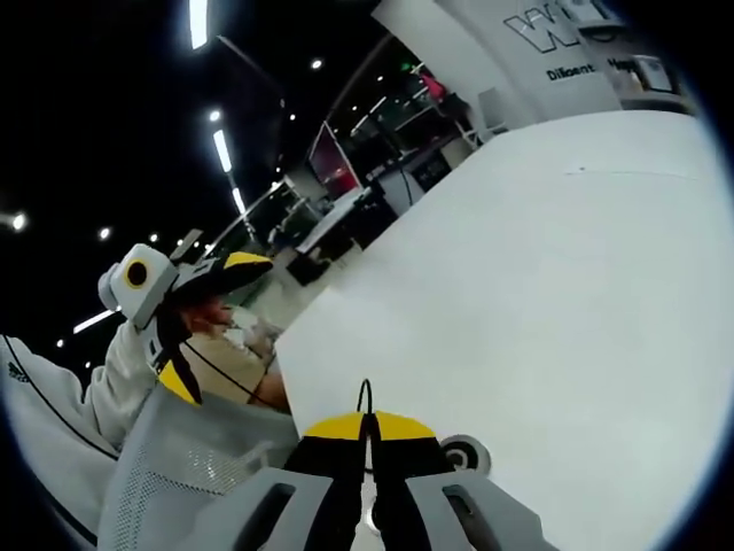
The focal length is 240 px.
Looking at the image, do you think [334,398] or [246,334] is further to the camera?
[246,334]

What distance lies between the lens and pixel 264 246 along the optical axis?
13.238 ft

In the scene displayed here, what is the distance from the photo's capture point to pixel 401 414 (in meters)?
0.196

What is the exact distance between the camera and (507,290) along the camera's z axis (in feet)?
0.735

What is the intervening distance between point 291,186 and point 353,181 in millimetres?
3676

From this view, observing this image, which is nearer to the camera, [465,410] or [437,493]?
[437,493]

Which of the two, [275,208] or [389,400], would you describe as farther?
[275,208]

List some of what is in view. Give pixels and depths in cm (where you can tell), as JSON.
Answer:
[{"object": "metal wheel", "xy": [469, 454], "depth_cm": 11.7}, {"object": "rubber ring", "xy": [365, 396]}]

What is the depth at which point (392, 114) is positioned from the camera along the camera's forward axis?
2.536 metres

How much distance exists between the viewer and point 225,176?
3.018 m

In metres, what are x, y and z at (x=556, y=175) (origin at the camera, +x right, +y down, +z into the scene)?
(0.340, -0.211, 0.305)

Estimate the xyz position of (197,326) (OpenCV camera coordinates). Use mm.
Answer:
(-203, 42, 232)

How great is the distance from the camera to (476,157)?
70.5 cm

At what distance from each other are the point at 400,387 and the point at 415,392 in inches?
0.77

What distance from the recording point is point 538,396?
129 mm

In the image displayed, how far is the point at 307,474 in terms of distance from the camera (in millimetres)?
52

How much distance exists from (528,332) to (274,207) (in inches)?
171.79

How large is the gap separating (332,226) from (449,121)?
85.53 inches
